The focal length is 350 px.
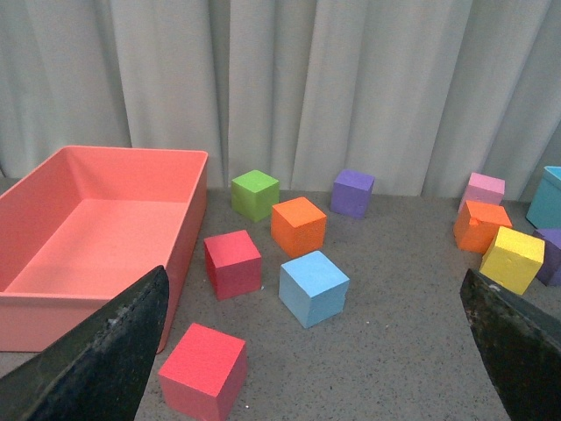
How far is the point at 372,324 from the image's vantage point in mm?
439

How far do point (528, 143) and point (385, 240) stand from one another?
0.35 m

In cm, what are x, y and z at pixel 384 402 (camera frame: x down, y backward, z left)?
(19.2, -35.7, -10.7)

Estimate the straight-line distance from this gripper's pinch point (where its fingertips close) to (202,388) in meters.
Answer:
0.25

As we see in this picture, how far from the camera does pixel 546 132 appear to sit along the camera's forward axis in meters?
0.64

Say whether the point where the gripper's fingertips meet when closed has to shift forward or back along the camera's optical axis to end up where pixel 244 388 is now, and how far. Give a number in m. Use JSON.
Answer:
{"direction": "forward", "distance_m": 0.258}

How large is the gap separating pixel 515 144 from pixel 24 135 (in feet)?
3.08

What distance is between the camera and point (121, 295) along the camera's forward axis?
0.08 m

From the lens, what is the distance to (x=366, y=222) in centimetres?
63.5

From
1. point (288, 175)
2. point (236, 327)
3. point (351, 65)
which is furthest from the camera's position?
point (288, 175)

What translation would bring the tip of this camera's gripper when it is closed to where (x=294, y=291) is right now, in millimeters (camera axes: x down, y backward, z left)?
(74, -323, -7)

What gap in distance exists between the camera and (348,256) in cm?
55.0

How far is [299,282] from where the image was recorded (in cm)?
41.1

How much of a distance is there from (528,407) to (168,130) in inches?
25.63

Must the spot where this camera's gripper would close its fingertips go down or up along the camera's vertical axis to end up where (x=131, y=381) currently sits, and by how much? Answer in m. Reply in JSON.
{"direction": "down", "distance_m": 0.020}

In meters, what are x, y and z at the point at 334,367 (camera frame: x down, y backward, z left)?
(0.168, -0.387, -0.060)

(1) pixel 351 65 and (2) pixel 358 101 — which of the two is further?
(2) pixel 358 101

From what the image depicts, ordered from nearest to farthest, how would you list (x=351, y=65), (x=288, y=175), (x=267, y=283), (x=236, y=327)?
(x=236, y=327), (x=267, y=283), (x=351, y=65), (x=288, y=175)

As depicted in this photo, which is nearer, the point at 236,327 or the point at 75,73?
the point at 236,327

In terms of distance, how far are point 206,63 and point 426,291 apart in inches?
19.49

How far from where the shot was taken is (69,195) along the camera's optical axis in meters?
0.59

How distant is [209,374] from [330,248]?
307 mm

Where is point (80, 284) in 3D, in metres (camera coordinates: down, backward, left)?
(0.093, -0.468, 0.269)

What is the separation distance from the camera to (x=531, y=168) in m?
0.68

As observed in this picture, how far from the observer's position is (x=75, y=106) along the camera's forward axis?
60.8 cm

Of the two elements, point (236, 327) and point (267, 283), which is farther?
point (267, 283)

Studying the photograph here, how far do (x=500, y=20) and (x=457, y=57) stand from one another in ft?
0.26
